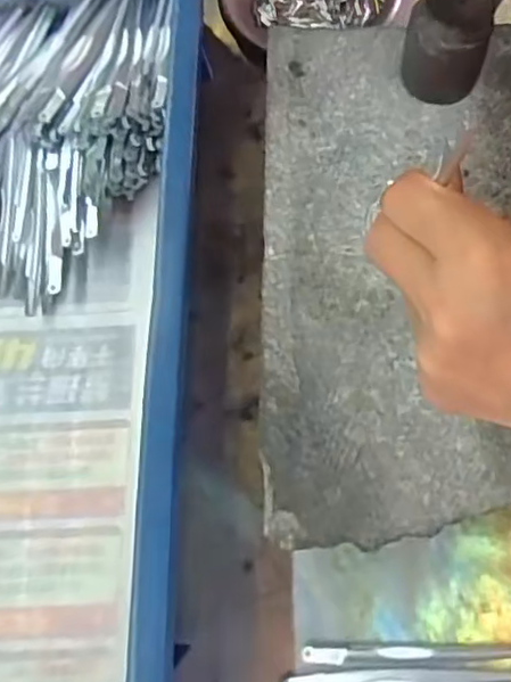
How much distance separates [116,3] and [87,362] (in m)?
0.204

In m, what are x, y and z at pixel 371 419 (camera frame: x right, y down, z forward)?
(0.051, 0.029, 0.291)

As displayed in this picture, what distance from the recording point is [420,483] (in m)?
0.284

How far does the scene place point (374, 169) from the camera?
0.304 meters

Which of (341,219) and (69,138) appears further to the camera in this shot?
(69,138)

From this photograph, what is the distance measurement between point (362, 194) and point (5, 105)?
207 millimetres

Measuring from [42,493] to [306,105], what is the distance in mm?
234

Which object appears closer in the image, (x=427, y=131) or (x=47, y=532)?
(x=427, y=131)

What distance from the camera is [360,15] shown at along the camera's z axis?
0.368 meters

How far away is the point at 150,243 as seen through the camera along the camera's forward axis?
14.70 inches

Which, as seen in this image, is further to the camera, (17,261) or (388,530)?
(17,261)

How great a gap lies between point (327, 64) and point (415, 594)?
259 millimetres

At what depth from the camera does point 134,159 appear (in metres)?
0.350

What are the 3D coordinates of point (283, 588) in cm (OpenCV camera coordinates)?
(1.7, 10.8, 34.7)

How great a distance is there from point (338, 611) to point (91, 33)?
32.5 cm

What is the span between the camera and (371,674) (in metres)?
0.333

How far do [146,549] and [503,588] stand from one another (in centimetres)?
16.2

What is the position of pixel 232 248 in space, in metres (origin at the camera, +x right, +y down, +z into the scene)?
(-0.011, -0.056, 0.370)

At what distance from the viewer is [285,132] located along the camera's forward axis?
31.5 cm

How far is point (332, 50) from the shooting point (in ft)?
1.035

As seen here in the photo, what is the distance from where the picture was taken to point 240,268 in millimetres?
371
